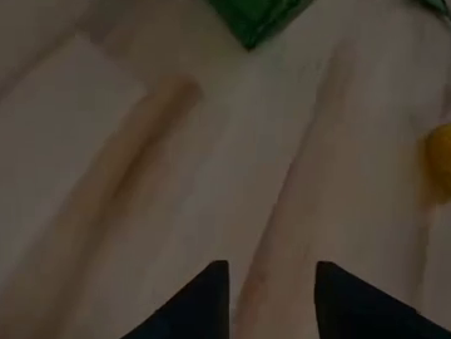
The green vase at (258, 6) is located 19 centimetres from the end effector's fingertips.
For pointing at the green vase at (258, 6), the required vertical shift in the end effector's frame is up.
